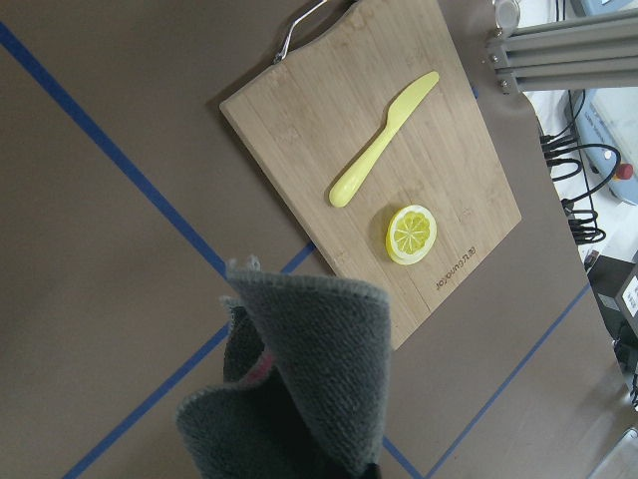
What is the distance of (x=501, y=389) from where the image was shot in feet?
2.216

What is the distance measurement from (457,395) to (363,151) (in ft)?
1.233

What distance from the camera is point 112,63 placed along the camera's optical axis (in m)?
0.341

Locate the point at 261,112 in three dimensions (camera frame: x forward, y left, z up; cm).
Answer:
(38.8, 4.8, 10.9)

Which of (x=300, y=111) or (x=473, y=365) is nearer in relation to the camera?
(x=300, y=111)

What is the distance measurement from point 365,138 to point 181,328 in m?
0.245

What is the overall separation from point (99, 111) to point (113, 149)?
29 mm

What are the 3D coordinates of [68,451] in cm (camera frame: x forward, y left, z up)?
(38.9, 21.2, -17.6)

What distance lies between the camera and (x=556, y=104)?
0.728 metres

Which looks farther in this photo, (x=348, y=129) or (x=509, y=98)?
(x=509, y=98)

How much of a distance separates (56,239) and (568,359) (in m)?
0.747

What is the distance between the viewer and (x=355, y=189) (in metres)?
0.442

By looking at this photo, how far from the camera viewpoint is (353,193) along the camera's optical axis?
1.451 ft

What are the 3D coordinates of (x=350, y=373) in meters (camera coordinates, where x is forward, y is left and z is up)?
(0.114, -0.008, -0.032)

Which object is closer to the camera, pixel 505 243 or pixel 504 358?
pixel 505 243

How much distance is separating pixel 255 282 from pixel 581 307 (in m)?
0.755

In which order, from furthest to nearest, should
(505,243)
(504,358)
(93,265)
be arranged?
(504,358), (505,243), (93,265)

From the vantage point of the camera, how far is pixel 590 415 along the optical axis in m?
0.831

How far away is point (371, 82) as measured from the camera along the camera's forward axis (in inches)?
17.05

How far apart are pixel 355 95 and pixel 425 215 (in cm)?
14.1

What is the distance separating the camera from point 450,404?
0.625 meters

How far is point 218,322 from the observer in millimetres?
431

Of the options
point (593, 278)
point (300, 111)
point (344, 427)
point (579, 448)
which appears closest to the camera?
point (344, 427)
